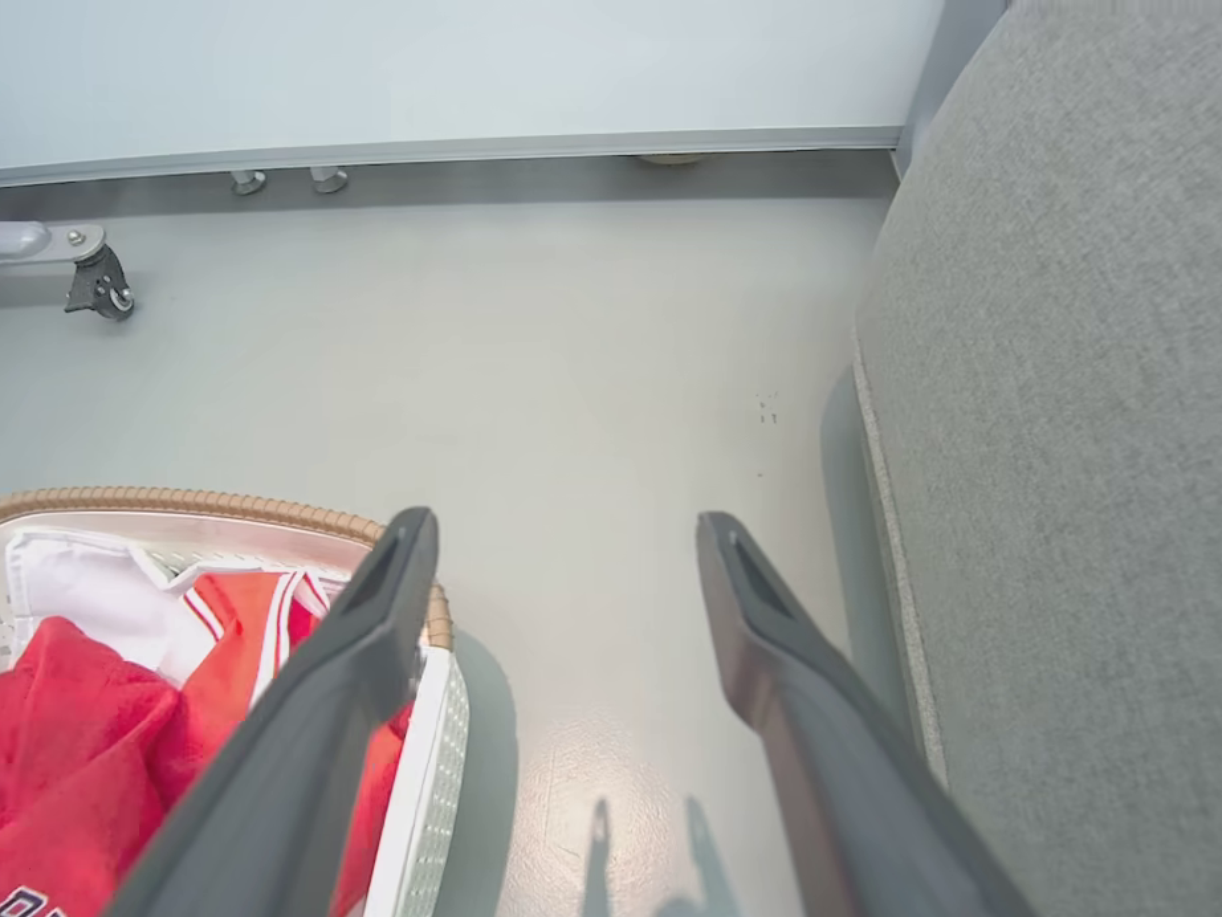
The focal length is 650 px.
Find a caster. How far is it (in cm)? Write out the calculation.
Location: (102, 296)
Edges: (98, 313), (110, 248)
Size in the image = √((110 - 98)² + (313 - 248)²) = 66 px
Physical size ≈ 6.2 cm
Distance = focal length × physical size / size in the image = 650 × 6.2 / 66 = 61.1 cm
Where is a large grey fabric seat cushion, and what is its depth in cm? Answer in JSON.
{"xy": [1121, 369], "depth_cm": 17.0}
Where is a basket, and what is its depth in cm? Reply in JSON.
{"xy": [191, 525], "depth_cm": 33.6}
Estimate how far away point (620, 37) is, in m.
0.502
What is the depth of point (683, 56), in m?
0.508
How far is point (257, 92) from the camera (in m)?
0.567
